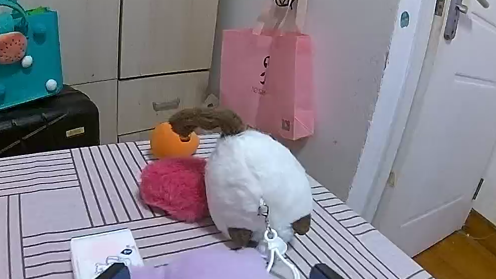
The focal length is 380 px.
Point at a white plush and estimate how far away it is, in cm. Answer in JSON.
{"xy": [250, 168], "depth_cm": 24.1}
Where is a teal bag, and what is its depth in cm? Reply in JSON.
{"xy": [2, 61], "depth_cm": 65.9}
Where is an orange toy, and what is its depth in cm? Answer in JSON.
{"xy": [166, 145], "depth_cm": 35.8}
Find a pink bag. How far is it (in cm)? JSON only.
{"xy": [267, 61], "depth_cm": 94.6}
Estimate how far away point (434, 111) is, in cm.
84.7
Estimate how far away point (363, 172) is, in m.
0.872
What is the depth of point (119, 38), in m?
1.014
